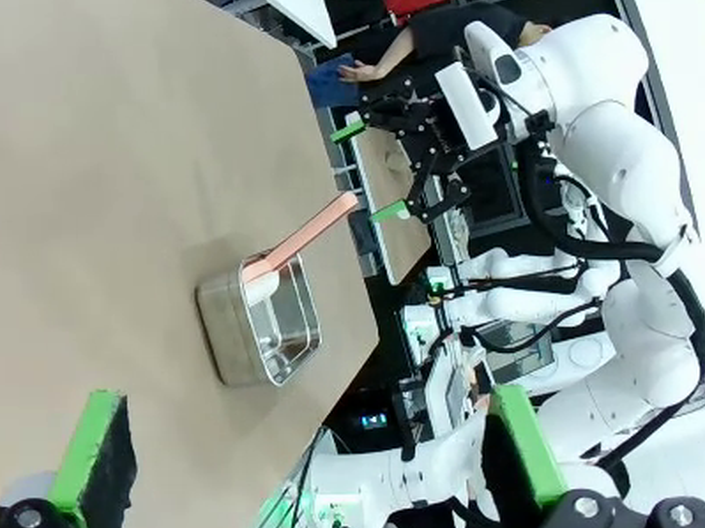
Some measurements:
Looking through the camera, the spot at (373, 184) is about 2.076 m away.
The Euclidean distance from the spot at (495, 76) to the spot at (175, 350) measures 0.381 m.
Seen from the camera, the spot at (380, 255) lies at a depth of 1.992 m.
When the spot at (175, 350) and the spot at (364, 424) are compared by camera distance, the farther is the spot at (364, 424).
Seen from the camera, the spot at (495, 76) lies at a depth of 0.569 m.
